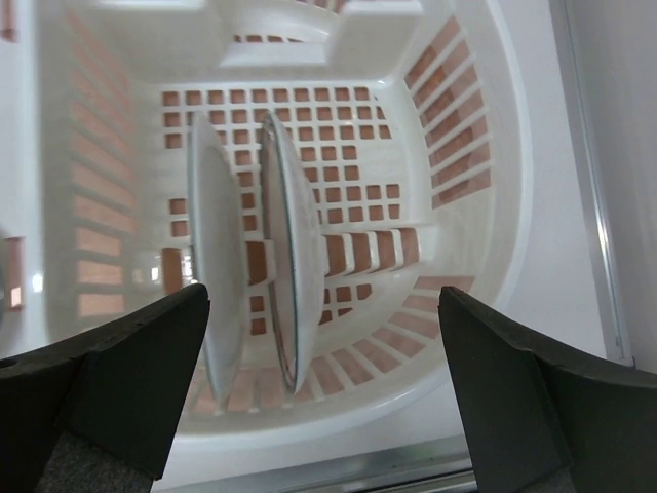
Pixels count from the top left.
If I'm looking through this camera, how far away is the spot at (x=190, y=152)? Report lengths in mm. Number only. 210
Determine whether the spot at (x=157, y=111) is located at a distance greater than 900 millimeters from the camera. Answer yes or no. No
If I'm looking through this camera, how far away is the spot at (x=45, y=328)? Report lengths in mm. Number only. 220
